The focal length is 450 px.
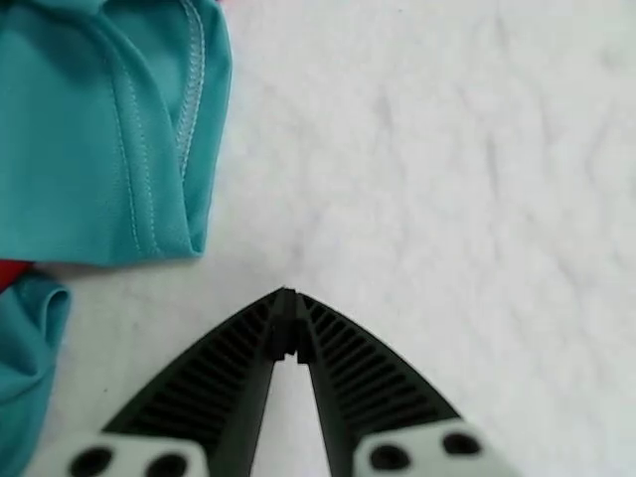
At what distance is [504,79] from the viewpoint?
0.150 m

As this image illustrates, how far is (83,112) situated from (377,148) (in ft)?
0.307

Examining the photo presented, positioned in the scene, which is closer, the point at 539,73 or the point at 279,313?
the point at 279,313

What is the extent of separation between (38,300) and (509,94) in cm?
16.6

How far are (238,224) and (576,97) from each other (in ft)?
0.392

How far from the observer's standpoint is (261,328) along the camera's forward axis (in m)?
0.113

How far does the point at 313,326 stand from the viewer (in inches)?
4.33

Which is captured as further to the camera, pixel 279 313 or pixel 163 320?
pixel 163 320

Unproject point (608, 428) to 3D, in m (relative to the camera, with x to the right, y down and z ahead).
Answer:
(0.089, 0.058, 0.136)

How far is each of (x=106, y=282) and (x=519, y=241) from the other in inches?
5.35

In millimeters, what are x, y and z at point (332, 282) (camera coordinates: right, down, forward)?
(5, 14, 146)

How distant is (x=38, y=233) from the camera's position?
0.131 m

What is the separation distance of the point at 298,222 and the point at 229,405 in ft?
0.244

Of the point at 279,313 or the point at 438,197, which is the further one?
the point at 438,197

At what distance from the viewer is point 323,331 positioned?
110 millimetres

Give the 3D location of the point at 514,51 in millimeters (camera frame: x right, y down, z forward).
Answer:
(66, -63, 151)

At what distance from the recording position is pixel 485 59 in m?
0.151

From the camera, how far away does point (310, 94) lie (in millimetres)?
154

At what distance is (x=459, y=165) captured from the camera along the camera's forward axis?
148mm

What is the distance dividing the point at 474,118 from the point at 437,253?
0.047 metres

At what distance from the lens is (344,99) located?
0.502 feet
